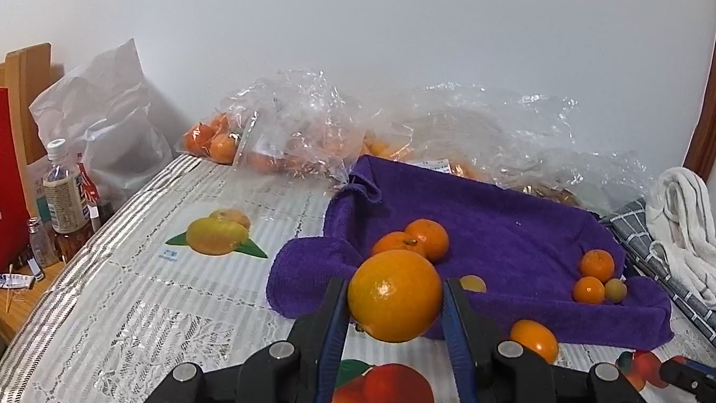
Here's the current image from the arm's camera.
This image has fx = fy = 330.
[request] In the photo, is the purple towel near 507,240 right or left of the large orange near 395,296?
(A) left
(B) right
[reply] B
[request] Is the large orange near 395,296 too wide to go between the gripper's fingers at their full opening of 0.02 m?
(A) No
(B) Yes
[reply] B
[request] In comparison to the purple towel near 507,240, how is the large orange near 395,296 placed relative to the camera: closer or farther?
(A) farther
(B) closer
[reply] B
